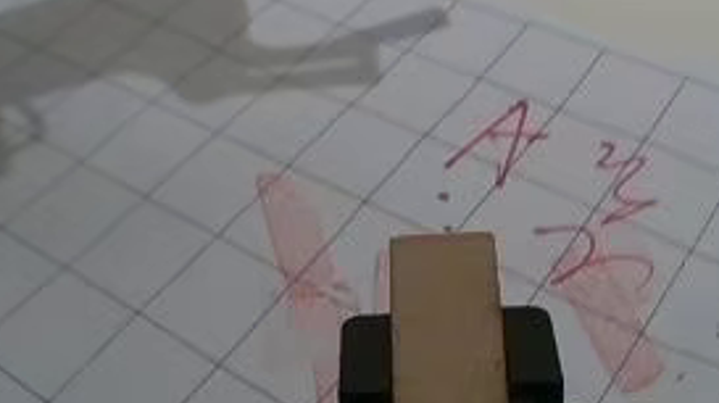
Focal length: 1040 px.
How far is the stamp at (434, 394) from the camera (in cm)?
15.6
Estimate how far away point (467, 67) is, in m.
0.296
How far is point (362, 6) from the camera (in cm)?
32.0
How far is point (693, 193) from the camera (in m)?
0.258
